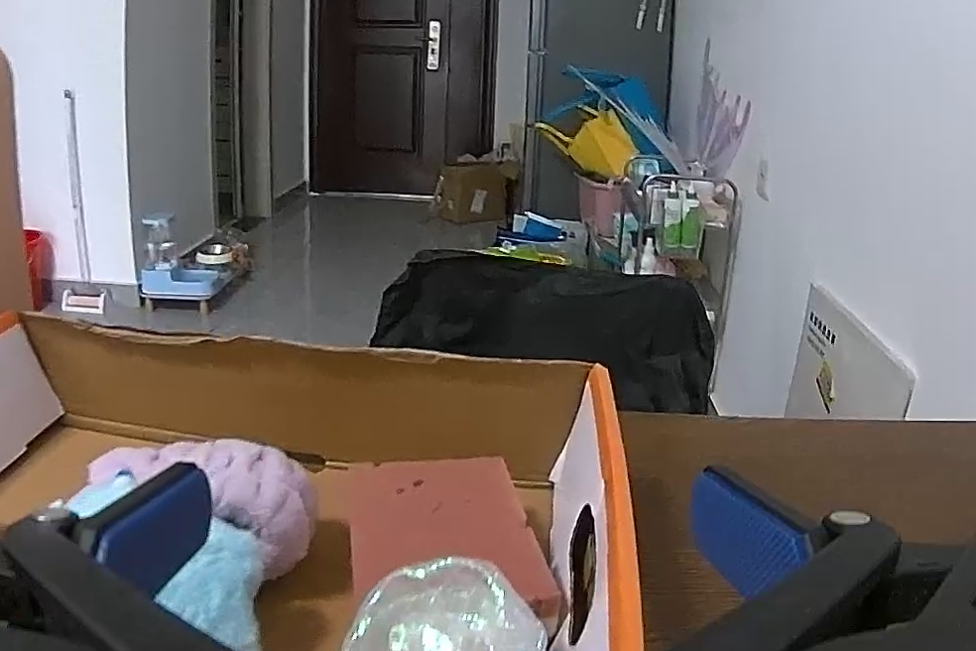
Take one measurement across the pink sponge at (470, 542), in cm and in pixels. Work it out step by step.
True span ≈ 7.0 cm
Endpoints: (352, 548), (535, 539)
Span in pixels = √((535 − 352)² + (548 − 539)²) = 183 px
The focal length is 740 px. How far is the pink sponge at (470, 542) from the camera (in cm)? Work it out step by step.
Depth = focal length × true span ÷ span in pixels = 740 × 7.0 ÷ 183 = 28.3 cm
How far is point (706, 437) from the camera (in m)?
0.419
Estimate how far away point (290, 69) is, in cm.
421.8
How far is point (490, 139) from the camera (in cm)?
461.2
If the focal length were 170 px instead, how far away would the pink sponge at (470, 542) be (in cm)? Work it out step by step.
Depth = focal length × true span ÷ span in pixels = 170 × 7.0 ÷ 183 = 6.5 cm
